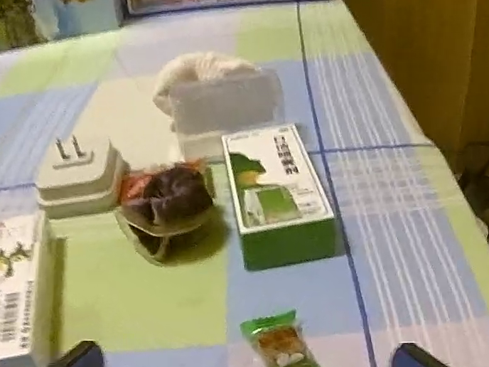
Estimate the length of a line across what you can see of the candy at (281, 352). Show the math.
Actual size ≈ 2.3 cm
Edge pixels: (262, 362), (304, 341)
Size in pixels = √((304 - 262)² + (362 - 341)²) = 47 px
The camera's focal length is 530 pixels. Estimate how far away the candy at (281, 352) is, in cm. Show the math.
Distance = focal length · actual size / size in pixels = 530 · 2.3 / 47 = 25.9 cm
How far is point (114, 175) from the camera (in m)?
0.385
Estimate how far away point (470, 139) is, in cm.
94.7
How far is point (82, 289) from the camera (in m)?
0.320
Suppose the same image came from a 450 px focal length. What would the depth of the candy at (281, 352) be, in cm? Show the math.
Distance = focal length · actual size / size in pixels = 450 · 2.3 / 47 = 22.0 cm
